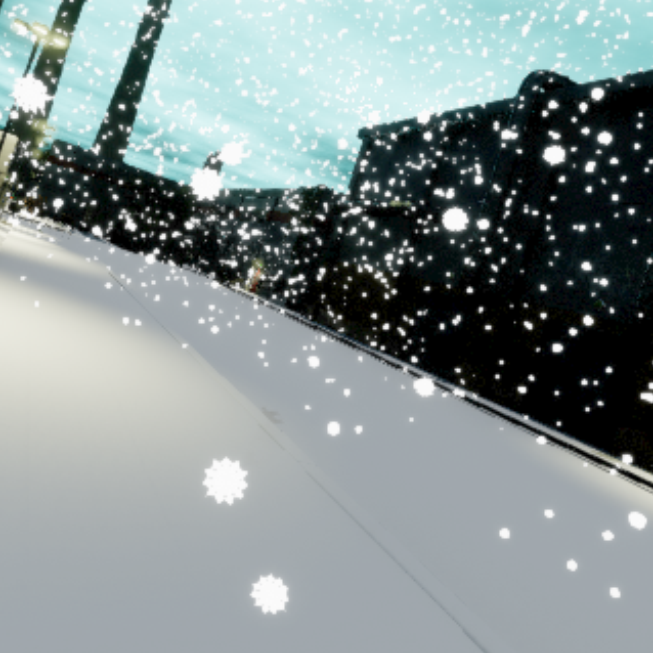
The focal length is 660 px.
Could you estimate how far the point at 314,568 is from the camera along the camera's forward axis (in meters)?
6.31

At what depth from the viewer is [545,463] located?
20641mm

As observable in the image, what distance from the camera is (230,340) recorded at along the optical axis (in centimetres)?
2292

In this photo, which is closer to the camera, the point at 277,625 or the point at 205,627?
the point at 205,627

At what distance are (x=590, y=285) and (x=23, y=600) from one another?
29.5 metres

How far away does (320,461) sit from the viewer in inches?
443

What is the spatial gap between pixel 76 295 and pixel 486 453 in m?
12.0

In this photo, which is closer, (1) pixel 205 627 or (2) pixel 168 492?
(1) pixel 205 627

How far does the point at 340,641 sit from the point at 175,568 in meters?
1.31

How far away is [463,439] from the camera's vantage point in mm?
19654

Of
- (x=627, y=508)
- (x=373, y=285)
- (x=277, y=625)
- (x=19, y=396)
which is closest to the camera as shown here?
(x=277, y=625)

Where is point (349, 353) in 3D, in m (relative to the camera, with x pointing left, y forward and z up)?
(-0.91, 35.79, -1.15)

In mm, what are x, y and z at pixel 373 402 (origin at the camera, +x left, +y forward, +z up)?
(-1214, 20478, -2081)

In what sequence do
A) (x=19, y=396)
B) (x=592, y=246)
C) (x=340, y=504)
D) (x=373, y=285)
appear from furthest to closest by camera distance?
(x=373, y=285)
(x=592, y=246)
(x=340, y=504)
(x=19, y=396)

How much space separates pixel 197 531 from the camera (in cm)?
604

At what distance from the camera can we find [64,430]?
7.16 metres

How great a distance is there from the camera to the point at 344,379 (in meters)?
23.5

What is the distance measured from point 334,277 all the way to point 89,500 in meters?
45.5

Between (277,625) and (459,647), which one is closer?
(277,625)

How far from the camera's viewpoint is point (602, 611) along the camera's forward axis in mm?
9310

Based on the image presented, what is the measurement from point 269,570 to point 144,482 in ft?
5.25

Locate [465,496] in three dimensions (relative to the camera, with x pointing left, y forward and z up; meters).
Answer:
(-2.32, 12.73, -2.87)

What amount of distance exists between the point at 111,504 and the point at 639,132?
30.2 metres
